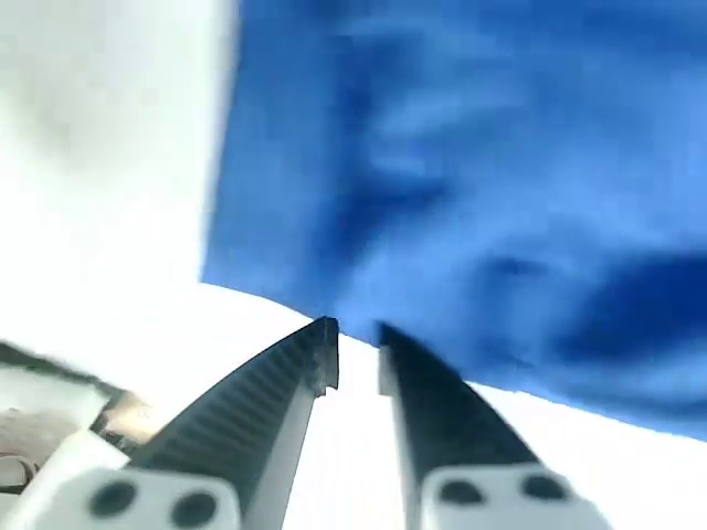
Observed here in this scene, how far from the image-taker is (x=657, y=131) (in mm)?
112

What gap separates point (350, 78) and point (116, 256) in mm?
97

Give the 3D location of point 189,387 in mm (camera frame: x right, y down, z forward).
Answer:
(-66, 46, 191)

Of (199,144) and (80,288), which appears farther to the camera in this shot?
(80,288)

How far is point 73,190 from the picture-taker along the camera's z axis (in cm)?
15.0

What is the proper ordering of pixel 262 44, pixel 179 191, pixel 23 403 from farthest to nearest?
1. pixel 23 403
2. pixel 179 191
3. pixel 262 44

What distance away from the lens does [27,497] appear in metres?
0.183

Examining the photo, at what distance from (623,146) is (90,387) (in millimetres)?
199

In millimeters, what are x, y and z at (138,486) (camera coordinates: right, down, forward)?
(-33, 33, 74)

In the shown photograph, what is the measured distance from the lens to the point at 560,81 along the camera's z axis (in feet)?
0.362

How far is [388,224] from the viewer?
0.134 m

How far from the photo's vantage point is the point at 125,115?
0.134 metres

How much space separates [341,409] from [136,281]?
8.3 centimetres

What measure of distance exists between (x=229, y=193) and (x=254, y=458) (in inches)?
3.14

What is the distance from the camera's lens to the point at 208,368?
18.2cm

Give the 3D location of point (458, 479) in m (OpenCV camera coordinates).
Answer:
(0.015, 0.033, 0.077)

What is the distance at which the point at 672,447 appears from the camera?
0.526 feet

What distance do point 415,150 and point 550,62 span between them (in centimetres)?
3.5

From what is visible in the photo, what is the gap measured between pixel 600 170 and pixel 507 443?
0.068 m

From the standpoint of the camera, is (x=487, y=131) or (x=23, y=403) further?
(x=23, y=403)

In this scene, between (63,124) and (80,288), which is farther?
(80,288)

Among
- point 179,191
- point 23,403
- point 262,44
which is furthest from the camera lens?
point 23,403

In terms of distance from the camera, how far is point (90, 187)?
0.149 meters
